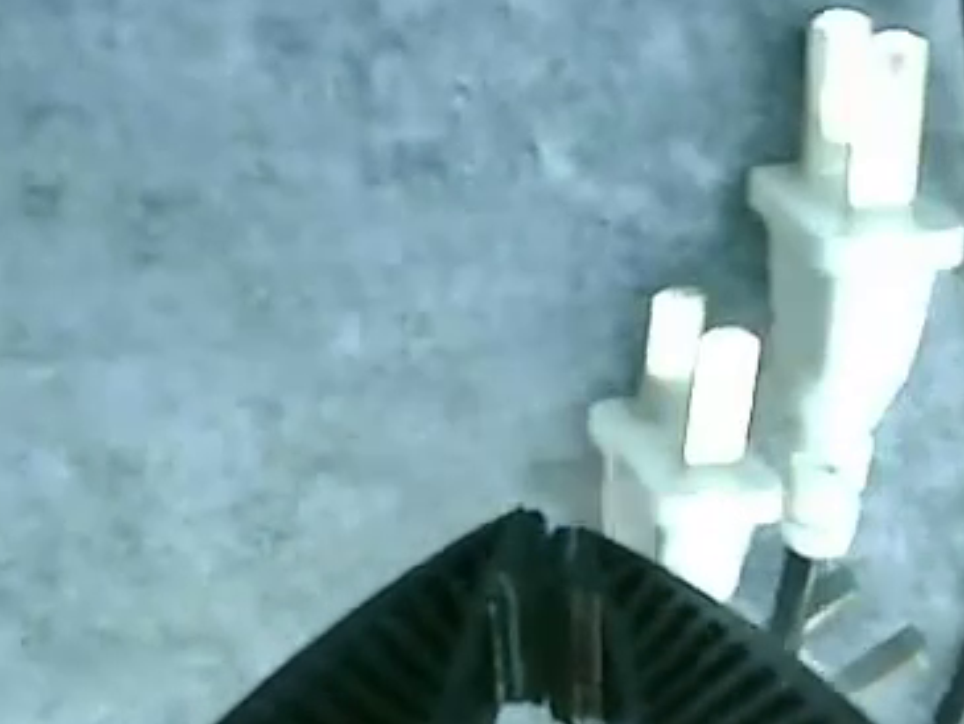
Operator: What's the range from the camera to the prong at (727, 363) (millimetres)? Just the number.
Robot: 132
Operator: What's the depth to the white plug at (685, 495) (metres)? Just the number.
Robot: 0.132
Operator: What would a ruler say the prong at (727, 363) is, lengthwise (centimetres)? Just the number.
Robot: 1.6
